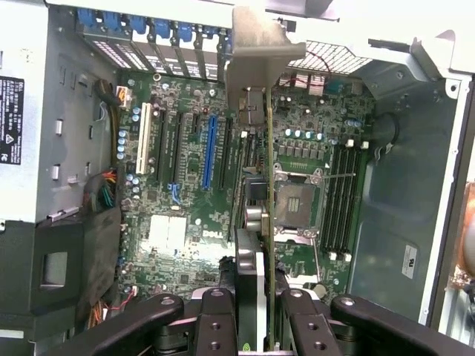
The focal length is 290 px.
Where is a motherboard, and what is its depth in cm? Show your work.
Location: (185, 150)
Edges: (119, 183), (360, 193)
Size in pixels = √((360 - 119)² + (193 - 183)²) = 241 px
Physical size ≈ 30.9 cm
Depth = focal length × physical size / size in pixels = 290 × 30.9 / 241 = 37.2 cm
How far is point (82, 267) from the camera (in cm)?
25.8
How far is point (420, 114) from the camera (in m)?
0.282
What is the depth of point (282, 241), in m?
0.373
